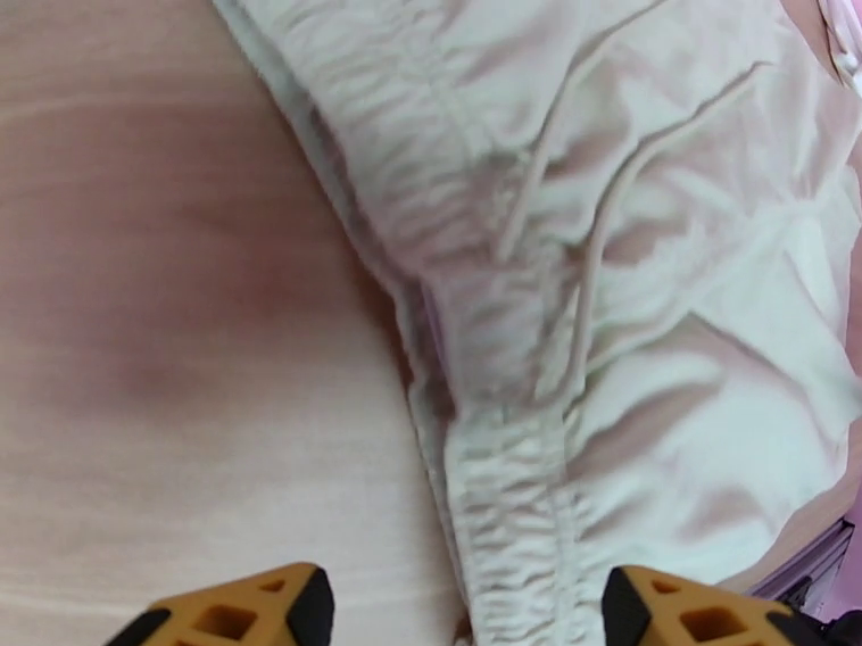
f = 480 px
<question>Say someone nudges the soft cloth near column 598, row 200 straight toward the middle of the picture. Would it slide left or right?</question>
<answer>left</answer>
<question>If this photo were flipped horizontally, would the thin drawstring near column 677, row 133 appear on the left or right side of the gripper?</question>
<answer>left</answer>
<question>Bucketing x into two bins where bin 0 is the left half, which does the part of the soft cloth near column 598, row 200 fall in, column 1 or column 0?</question>
<answer>column 1</answer>
<question>If arms enter from the left and right edges of the photo and the nearer arm always does the grasp, should the right arm take the thin drawstring near column 677, row 133?</question>
<answer>yes</answer>
